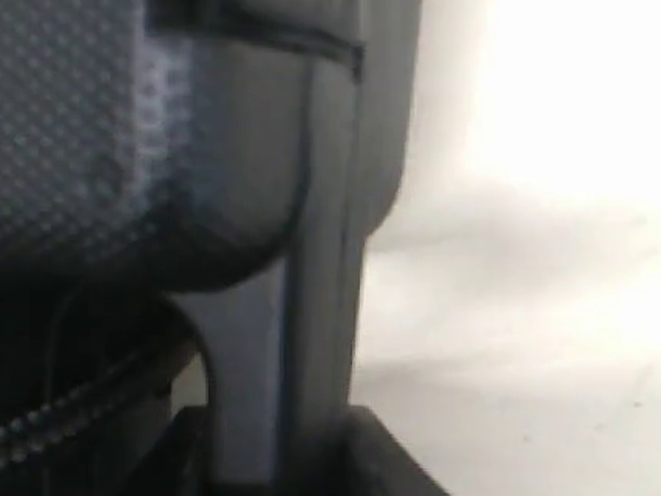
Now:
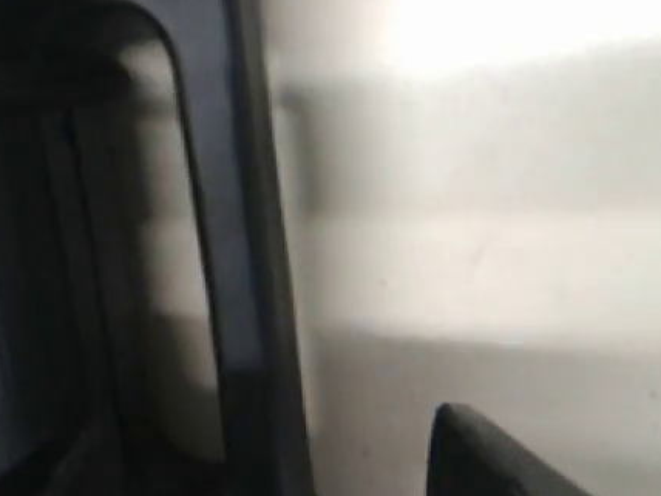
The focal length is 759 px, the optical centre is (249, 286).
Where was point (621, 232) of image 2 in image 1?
out of view
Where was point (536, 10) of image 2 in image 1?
[649, 120]
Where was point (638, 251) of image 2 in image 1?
out of view
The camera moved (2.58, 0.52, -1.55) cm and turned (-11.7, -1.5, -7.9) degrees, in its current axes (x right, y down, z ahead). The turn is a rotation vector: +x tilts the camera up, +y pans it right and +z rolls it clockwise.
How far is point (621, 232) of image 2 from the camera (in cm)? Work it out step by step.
Same point in image 1: out of view, so can't triangulate
Depth by eye ≈ 14.3 cm
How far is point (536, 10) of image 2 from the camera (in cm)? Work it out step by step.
Same point in image 1: (649, 120)
Lens distortion: small
With the camera's turn undone = (649, 120) rotated by (11.7, 1.5, 7.9) degrees = (732, 9)
Disparity in x = 732 - 536 = 196 px
Pixels from centre = 732 - 249 = 483 px
Depth = (focal length × move right - pixels from centre × move ahead) / disparity = (759 × 2.58 - 483 × (-1.55)) / 196 = (1958.22 - (-748.65)) / 196 = 2706.87 / 196 = 13.8 cm
